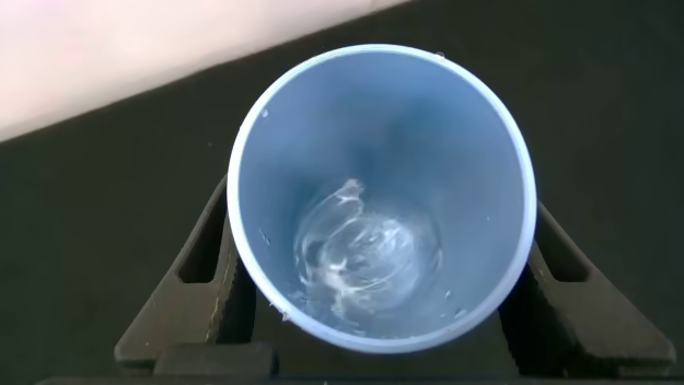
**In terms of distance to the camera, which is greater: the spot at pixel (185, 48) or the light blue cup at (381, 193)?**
The spot at pixel (185, 48).

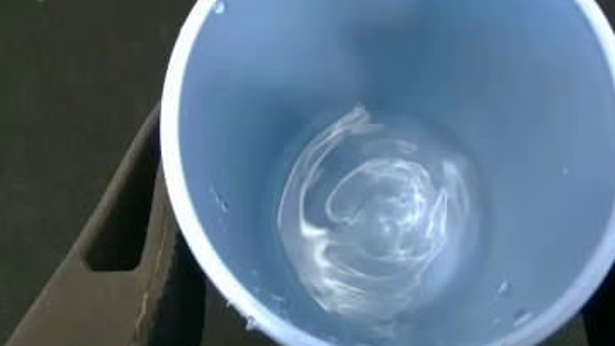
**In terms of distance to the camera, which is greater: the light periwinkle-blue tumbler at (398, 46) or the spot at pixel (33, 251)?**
The spot at pixel (33, 251).

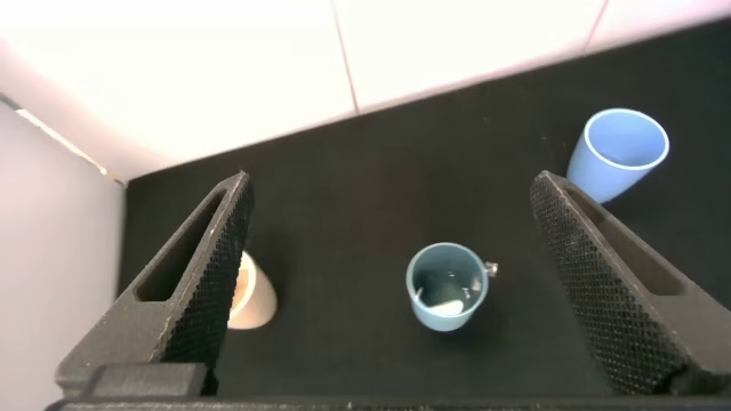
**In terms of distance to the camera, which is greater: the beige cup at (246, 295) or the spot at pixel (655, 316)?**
The beige cup at (246, 295).

